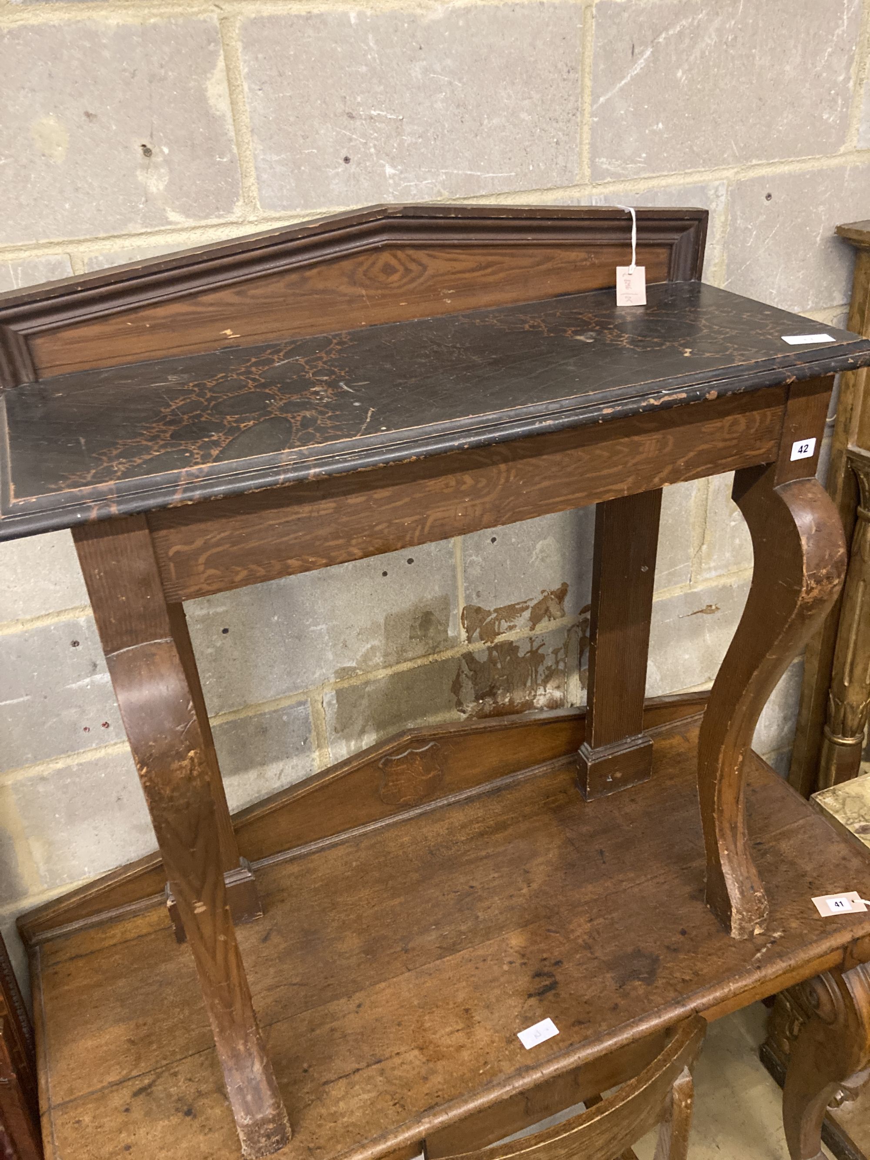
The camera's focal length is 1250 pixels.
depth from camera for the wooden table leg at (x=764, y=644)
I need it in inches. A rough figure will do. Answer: 60 inches
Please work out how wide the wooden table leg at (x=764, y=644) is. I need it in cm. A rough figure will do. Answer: 7 centimeters
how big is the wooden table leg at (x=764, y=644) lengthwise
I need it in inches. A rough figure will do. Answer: 26 inches
